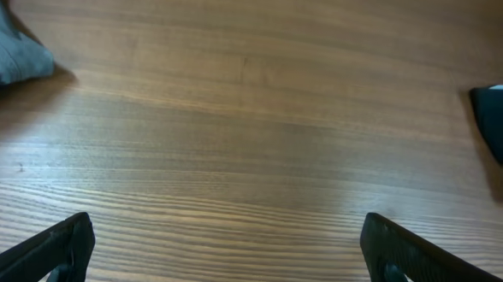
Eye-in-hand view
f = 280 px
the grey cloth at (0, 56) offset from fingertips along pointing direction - 22.8 centimeters
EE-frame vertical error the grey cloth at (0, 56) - Up: 1.2 centimeters
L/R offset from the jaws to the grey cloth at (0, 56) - Left: 24.7 centimeters
